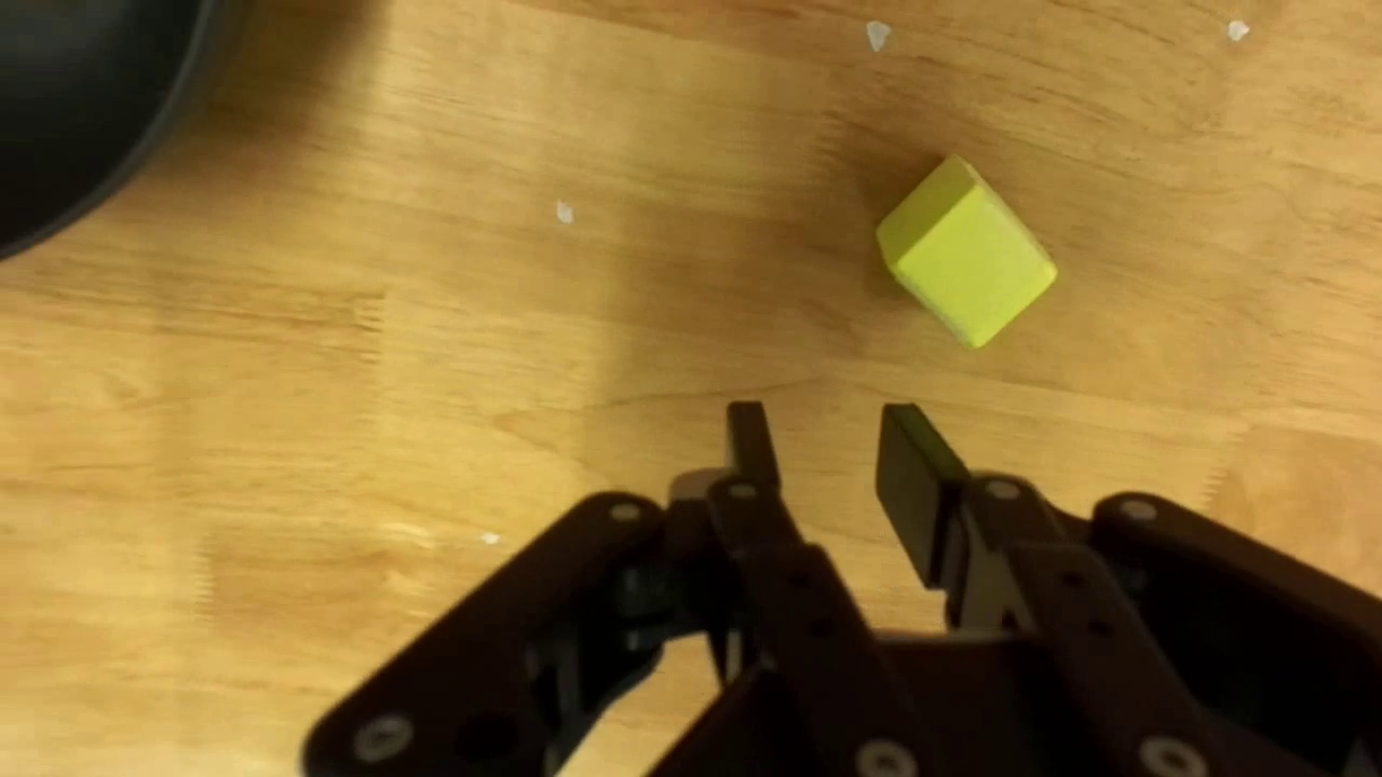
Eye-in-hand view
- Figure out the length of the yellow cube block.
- About 1.6 in.
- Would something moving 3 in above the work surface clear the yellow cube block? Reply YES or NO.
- YES.
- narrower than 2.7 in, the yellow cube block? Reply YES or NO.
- YES.
